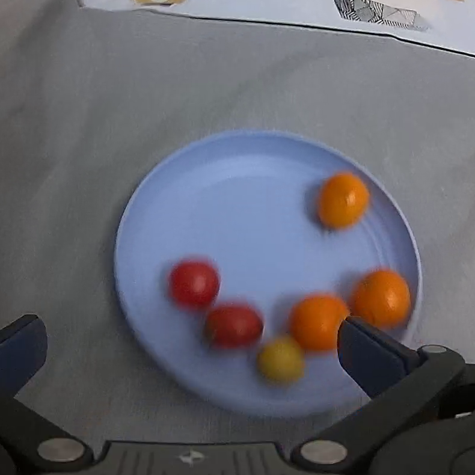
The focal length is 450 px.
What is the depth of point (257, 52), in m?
0.414
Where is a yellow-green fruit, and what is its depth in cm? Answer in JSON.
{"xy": [283, 356], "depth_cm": 23.7}
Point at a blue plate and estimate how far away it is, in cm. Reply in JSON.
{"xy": [232, 199], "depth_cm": 31.1}
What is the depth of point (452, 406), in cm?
7.6
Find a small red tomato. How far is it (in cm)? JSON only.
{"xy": [193, 281], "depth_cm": 25.7}
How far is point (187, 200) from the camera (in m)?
0.306
